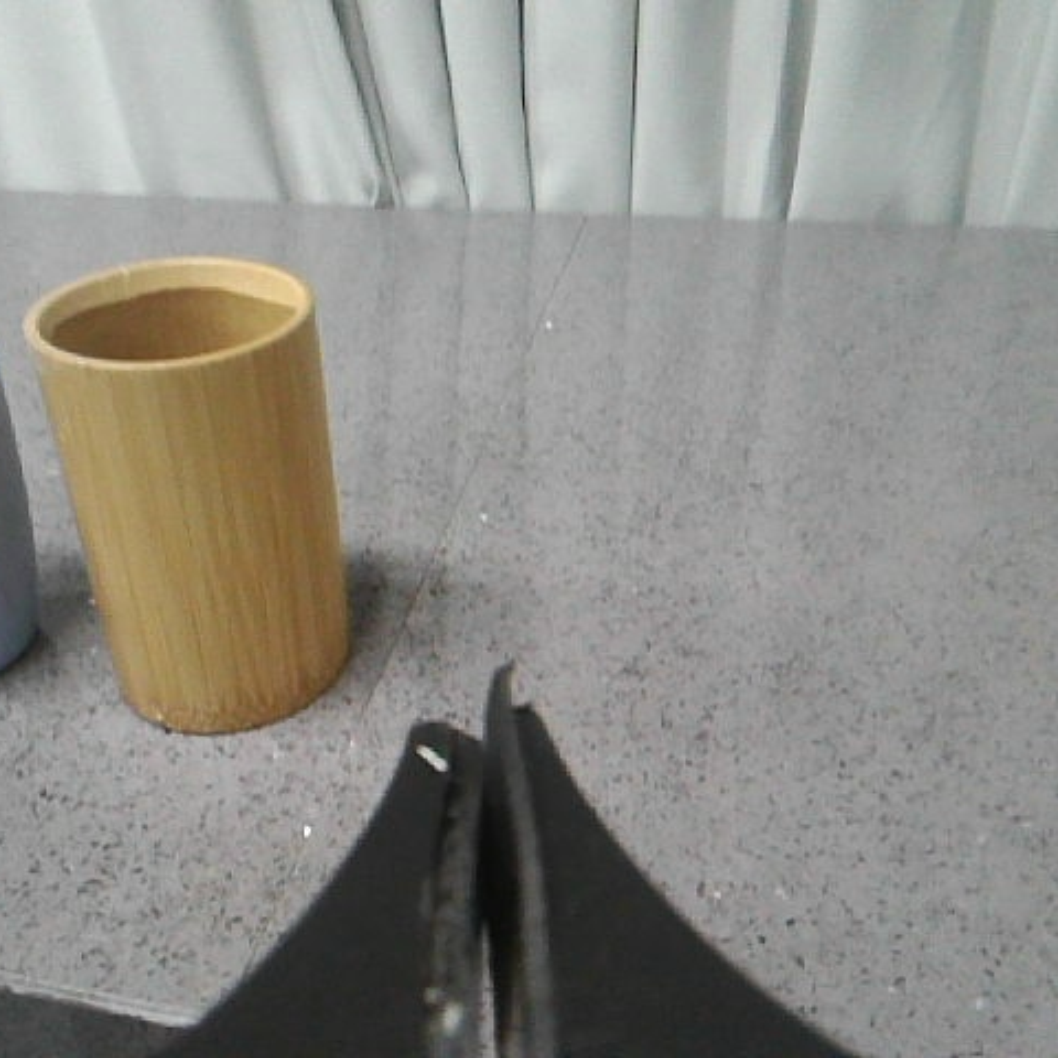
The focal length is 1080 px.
Input: In terms of width, is the cup larger than 1 in? Return a boolean.
Output: true
Input: which way should the cup move sideways to be horizontally centered in the image? one word please.
Output: right
